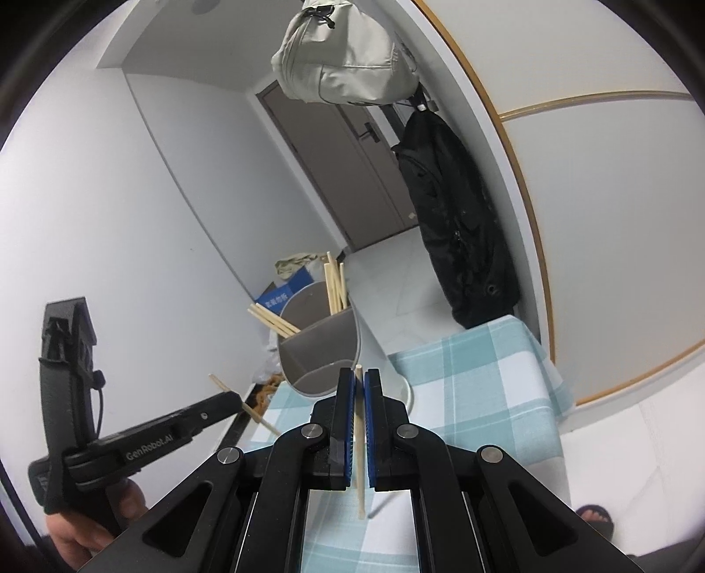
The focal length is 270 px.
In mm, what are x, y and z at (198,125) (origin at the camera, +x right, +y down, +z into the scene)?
(-1164, -1290, 1375)

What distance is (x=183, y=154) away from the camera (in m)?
1.239

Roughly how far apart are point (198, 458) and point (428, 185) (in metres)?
1.300

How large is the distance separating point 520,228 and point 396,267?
64.33 inches

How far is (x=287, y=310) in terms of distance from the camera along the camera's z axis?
33.3 centimetres

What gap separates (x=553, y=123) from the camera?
192 millimetres

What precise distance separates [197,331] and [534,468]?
1.342m

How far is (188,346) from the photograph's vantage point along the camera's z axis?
106.8 centimetres

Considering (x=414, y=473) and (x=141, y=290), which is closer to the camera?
(x=414, y=473)

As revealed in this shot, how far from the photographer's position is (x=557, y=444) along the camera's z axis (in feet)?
0.574

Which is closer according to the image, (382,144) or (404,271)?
(404,271)

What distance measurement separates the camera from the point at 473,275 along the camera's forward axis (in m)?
0.465

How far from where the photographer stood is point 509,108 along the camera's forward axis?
0.203m

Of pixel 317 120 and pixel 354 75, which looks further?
pixel 317 120

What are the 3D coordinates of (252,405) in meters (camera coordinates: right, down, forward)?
(-0.553, 0.511, 1.245)

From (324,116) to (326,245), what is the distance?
1.271 meters

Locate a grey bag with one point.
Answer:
(344, 57)

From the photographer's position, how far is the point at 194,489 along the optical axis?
0.160ft

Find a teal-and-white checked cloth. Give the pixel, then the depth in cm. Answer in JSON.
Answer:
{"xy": [476, 388], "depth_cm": 28.7}
